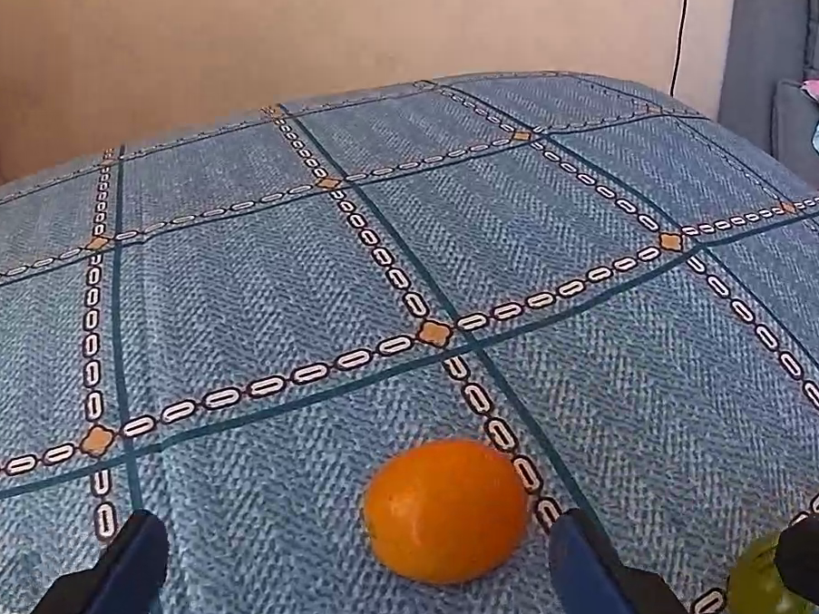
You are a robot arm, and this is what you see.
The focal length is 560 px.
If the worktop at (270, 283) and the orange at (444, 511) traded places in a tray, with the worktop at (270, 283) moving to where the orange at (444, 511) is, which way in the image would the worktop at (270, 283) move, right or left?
right
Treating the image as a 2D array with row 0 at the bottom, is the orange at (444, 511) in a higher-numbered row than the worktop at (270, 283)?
no
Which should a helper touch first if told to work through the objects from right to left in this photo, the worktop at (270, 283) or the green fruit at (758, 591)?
the green fruit
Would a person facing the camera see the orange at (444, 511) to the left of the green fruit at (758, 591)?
no
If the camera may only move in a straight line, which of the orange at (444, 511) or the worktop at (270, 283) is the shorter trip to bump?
the orange
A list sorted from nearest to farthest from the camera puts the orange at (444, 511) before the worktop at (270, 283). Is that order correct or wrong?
correct
